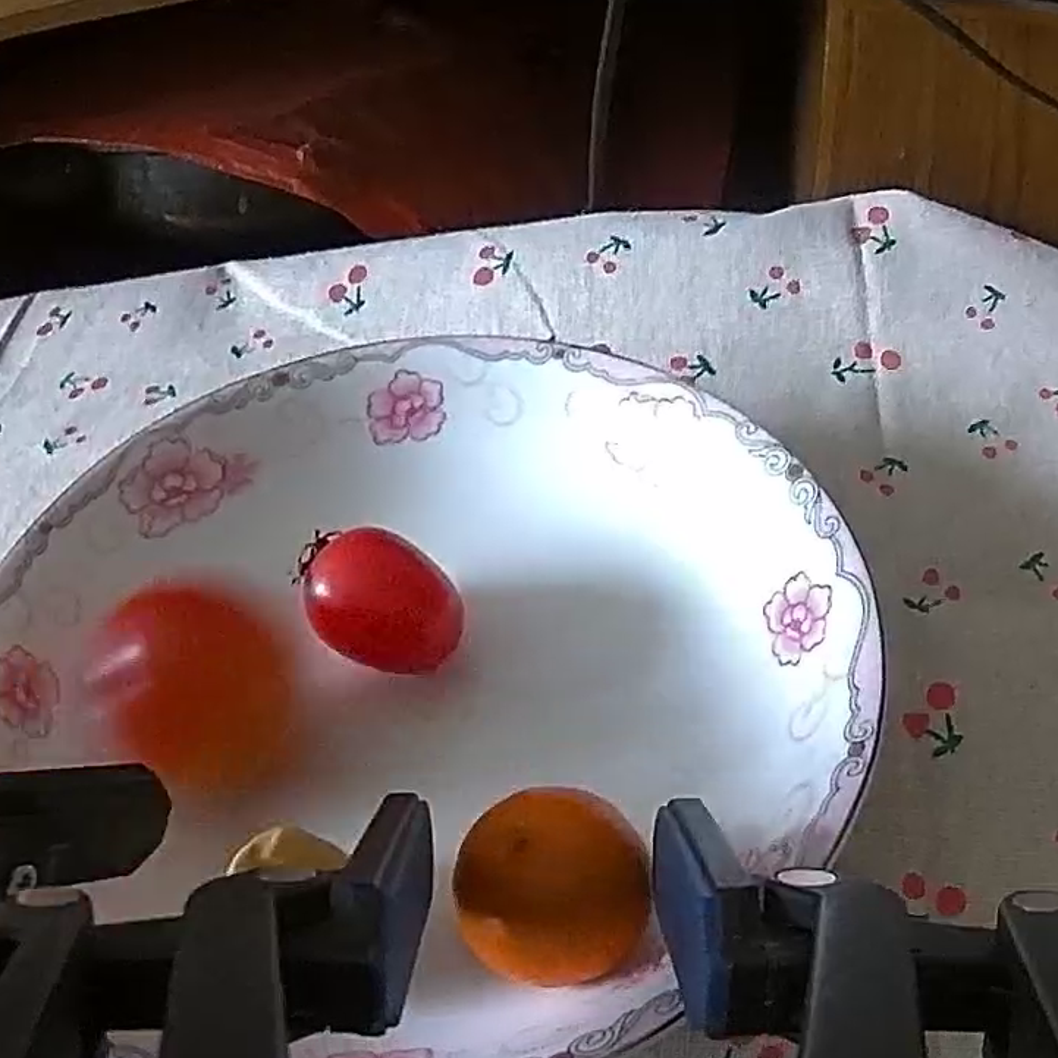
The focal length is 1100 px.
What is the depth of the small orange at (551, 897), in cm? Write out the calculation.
Physical span ≈ 3.2 cm
Opposite edges: (551, 788), (551, 988)
Apparent span = 988 - 788 = 200 px
Distance = focal length × physical span / apparent span = 1100 × 3.2 / 200 = 17.6 cm
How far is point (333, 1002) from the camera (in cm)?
9.7
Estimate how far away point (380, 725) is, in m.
0.22
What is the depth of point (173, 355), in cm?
33.0
